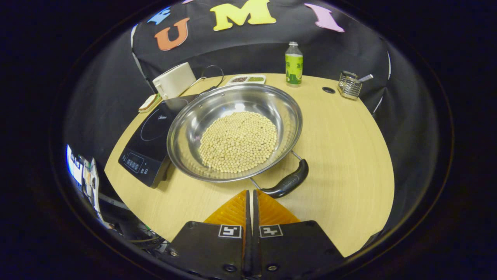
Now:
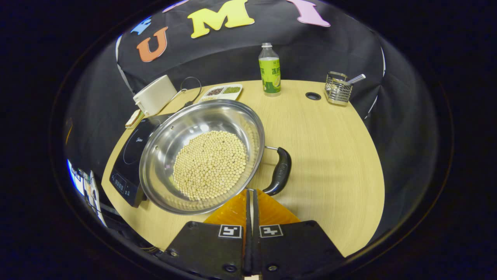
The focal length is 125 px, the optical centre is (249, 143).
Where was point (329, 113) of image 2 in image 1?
[342, 105]
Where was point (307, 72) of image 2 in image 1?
[321, 70]
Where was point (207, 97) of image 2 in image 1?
[233, 83]
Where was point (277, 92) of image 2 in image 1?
[298, 84]
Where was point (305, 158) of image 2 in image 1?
[329, 135]
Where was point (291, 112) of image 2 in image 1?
[312, 100]
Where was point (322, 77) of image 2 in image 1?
[335, 76]
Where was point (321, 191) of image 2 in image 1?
[344, 162]
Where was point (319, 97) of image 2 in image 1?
[333, 91]
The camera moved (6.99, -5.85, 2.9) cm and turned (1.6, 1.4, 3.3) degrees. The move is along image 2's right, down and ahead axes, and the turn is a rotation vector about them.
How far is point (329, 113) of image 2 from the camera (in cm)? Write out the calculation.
Same point in image 1: (342, 105)
Lens distortion: too large to triangulate
Depth ≈ 30.4 cm
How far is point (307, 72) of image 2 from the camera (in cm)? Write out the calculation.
Same point in image 1: (321, 70)
Lens distortion: too large to triangulate
Depth ≈ 51.8 cm
